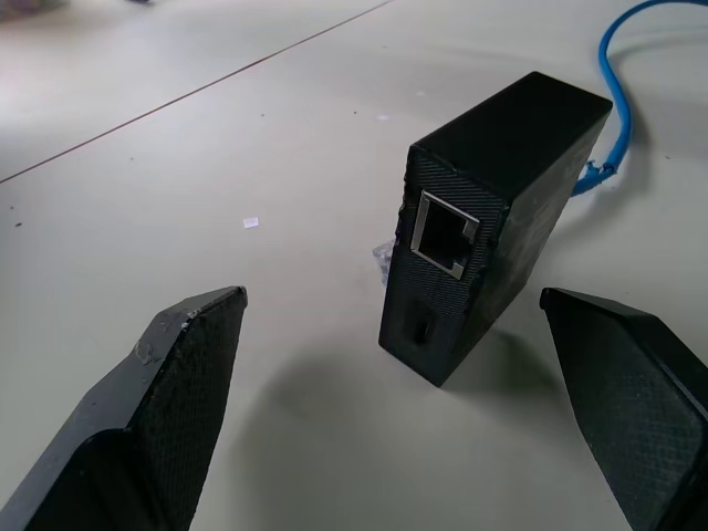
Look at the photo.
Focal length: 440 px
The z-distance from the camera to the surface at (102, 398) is 60 mm.
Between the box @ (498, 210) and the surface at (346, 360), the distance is 57 mm.
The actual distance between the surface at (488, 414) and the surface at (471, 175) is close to 58 mm.
